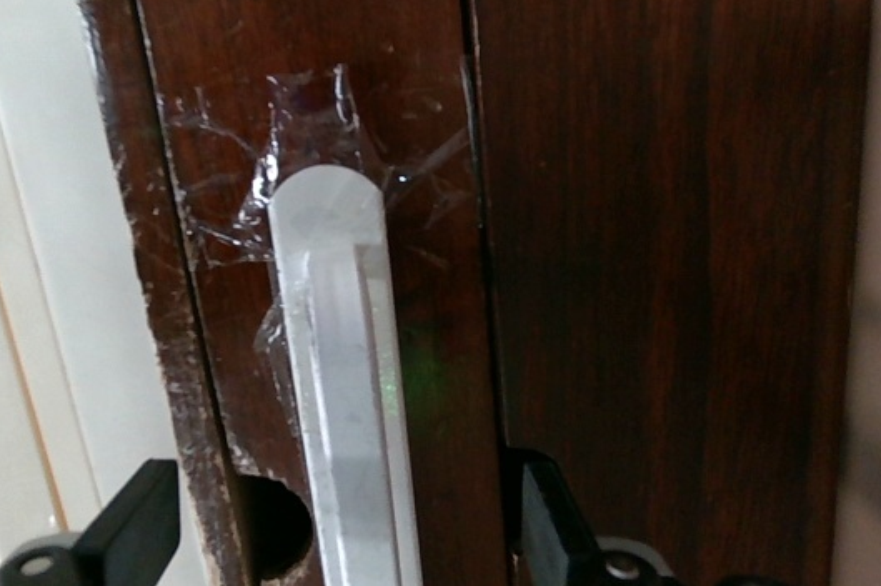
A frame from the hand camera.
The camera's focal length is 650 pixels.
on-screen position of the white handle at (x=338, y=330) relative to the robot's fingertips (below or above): above
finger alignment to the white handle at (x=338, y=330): left 0 millimeters, up 32 millimeters
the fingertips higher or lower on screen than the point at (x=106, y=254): lower
